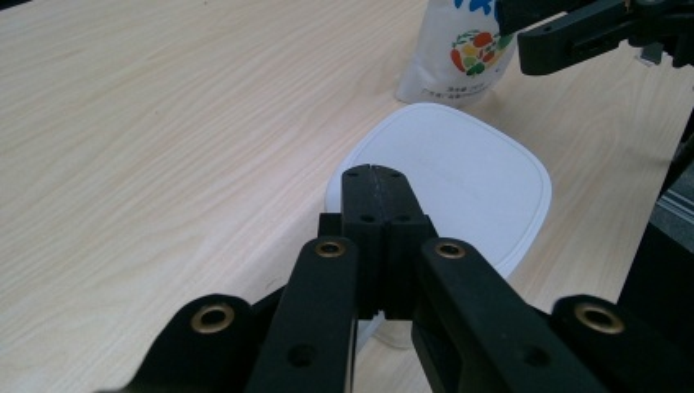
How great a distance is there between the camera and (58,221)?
0.238 m

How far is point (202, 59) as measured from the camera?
34.3 cm

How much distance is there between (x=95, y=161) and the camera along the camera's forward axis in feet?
0.879

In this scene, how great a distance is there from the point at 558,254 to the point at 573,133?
0.136m

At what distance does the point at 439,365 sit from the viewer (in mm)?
69

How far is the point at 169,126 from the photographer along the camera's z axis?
293mm

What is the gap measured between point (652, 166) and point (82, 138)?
482 millimetres

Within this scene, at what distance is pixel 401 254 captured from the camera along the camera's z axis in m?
0.084

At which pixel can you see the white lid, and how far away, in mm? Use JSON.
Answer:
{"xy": [457, 176], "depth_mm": 128}

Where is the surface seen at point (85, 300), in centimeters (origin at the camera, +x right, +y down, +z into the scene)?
(-15.7, 6.2, 21.2)

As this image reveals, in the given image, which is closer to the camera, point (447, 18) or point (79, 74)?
point (447, 18)

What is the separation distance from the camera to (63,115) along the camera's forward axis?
29.0cm

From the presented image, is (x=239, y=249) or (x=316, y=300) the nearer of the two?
(x=316, y=300)

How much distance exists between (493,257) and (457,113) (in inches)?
2.93

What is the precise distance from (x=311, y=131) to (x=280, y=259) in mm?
118

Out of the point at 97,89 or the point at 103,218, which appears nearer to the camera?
the point at 103,218

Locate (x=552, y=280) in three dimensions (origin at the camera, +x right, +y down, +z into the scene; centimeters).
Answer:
(14.2, 5.8, 24.4)

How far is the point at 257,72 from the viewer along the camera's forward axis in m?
0.339
